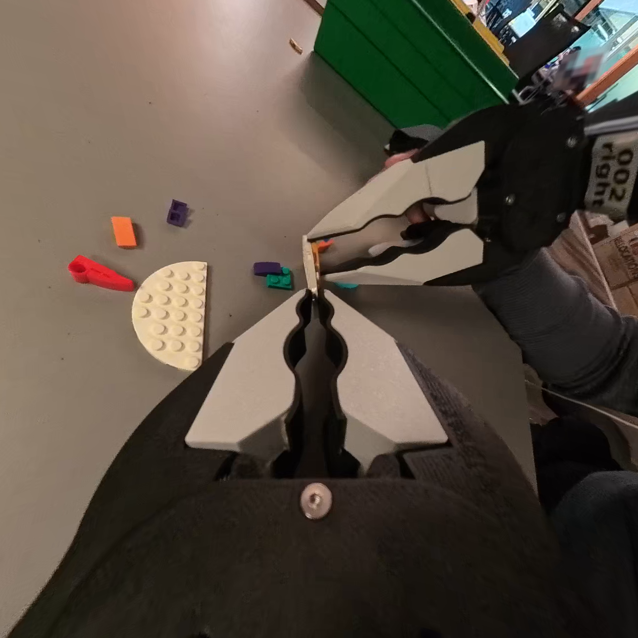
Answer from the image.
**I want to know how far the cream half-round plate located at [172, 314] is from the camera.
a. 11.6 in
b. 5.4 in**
b.

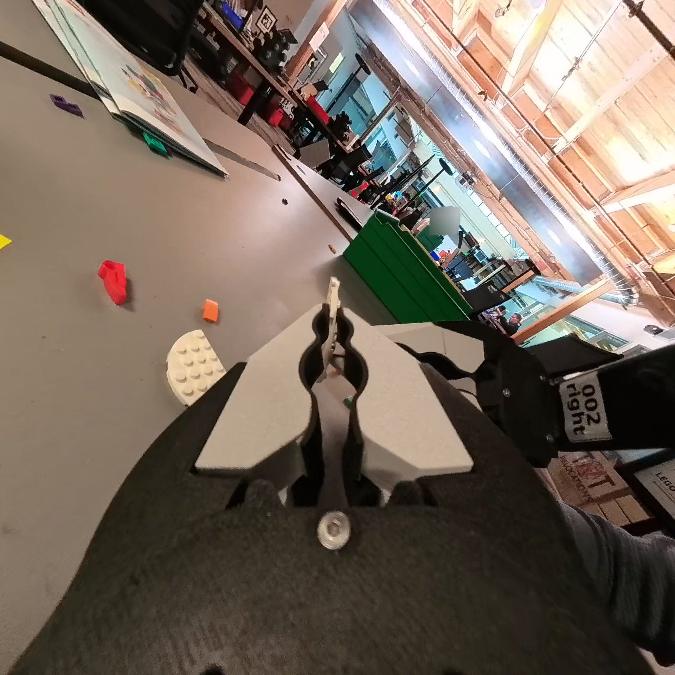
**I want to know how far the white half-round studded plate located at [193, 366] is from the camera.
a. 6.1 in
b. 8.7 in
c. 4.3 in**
a.

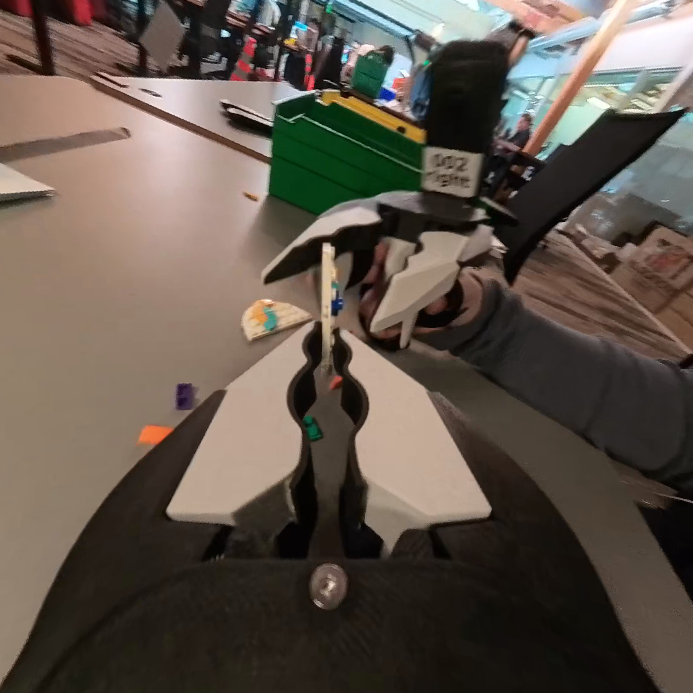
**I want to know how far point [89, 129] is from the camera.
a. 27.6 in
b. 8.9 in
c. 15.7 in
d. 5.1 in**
c.

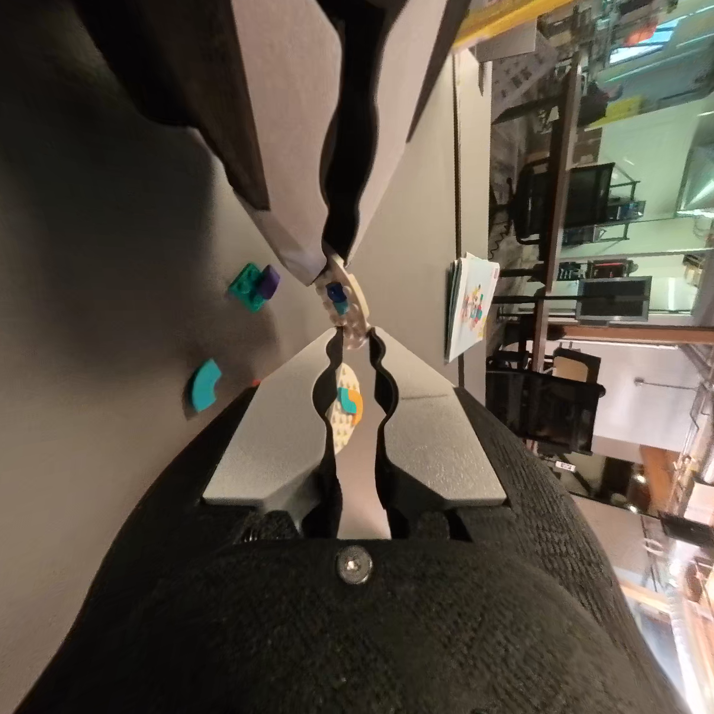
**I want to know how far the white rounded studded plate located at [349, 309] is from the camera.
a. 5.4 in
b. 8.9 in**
a.

